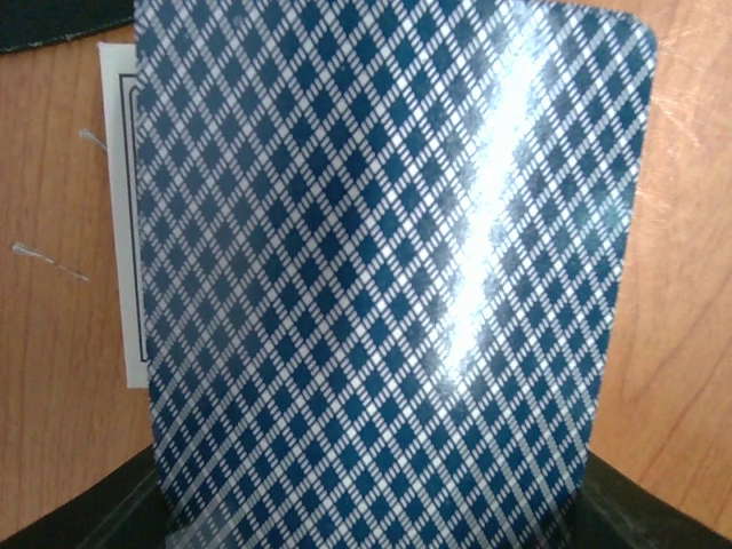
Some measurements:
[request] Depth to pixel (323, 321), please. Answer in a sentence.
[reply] It's 5.3 cm away.
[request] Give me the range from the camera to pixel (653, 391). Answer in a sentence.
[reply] Pixel (653, 391) sits about 10.5 cm away.
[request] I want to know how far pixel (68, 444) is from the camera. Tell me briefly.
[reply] 11.6 cm.
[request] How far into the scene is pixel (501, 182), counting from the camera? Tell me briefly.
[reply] Maybe 5.2 cm.
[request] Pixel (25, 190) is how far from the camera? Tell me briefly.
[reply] 10.3 cm, roughly.
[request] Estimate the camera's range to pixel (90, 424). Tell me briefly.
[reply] Approximately 11.4 cm.
